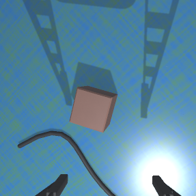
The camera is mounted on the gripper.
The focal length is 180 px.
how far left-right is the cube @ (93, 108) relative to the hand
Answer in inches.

Left: 0.7 in.

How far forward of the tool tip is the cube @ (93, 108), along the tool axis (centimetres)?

About 2.7 cm.

